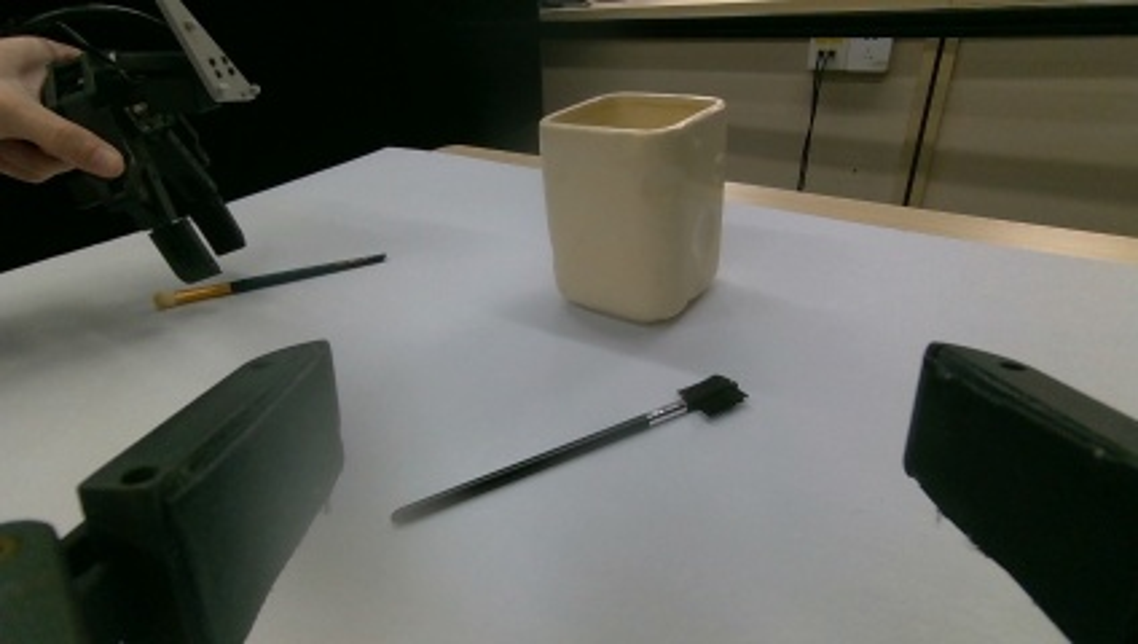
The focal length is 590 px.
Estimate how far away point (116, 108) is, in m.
0.336
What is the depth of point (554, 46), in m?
1.710
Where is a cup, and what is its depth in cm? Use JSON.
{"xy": [634, 146], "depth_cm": 27.4}
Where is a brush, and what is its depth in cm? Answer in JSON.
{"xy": [712, 395], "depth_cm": 27.2}
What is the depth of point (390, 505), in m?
0.235
